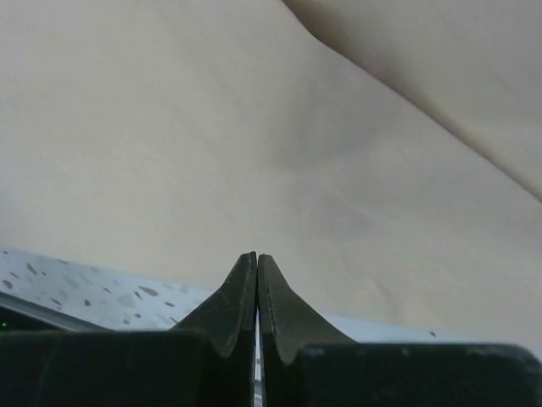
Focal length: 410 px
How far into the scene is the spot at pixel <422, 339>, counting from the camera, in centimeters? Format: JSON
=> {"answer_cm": 3.4}
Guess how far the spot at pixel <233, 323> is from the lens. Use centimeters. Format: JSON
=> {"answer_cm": 8.1}
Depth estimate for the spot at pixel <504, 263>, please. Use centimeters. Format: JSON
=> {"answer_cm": 20.3}
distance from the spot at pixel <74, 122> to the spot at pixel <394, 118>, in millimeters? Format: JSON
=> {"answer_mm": 187}
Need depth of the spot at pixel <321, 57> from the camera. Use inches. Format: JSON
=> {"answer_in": 6.5}
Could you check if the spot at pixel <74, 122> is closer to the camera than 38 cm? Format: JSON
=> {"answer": true}
